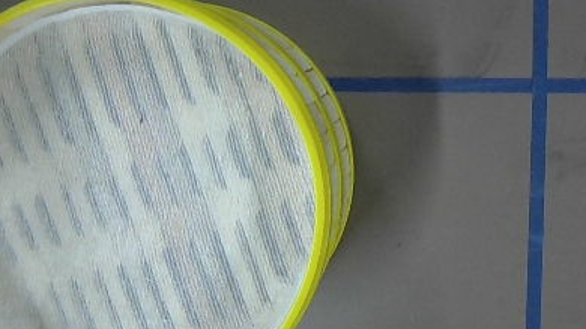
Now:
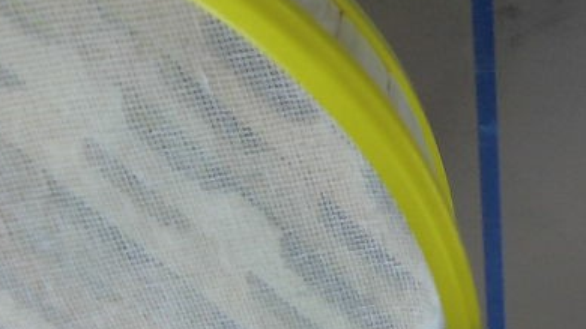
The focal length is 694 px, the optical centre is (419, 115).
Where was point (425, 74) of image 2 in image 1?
[495, 193]
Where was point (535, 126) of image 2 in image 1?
[571, 241]
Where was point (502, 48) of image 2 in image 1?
[550, 181]
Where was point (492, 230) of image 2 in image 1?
[534, 318]
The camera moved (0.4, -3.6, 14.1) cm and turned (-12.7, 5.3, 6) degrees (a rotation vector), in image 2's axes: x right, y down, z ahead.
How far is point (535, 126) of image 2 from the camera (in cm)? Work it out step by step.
Match in image 1: (571, 241)
Lens distortion: small
Corrected for the turn = (571, 241) rotated by (12.7, -5.3, -6) degrees = (507, 72)
Shift in y = 72 - 126 = -54 px
Pixels from centre = 72 - 115 = -43 px
Depth = (focal length * move down - pixels from centre * move ahead) / shift = (694 * (-3.6) - (-43) * 14.1) / (-54) = (-2498.4 - (-606.3)) / (-54) = -1892.1 / (-54) = 35.0 cm
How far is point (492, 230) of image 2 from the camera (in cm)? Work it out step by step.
Match in image 1: (534, 318)
Lens distortion: small
Corrected for the turn = (534, 318) rotated by (12.7, -5.3, -6) degrees = (477, 148)
Shift in y = 148 - 230 = -82 px
Pixels from centre = 148 - 115 = 33 px
Depth = (focal length * move down - pixels from centre * move ahead) / shift = (694 * (-3.6) - 33 * 14.1) / (-82) = (-2498.4 - 465.3) / (-82) = -2963.7 / (-82) = 36.1 cm
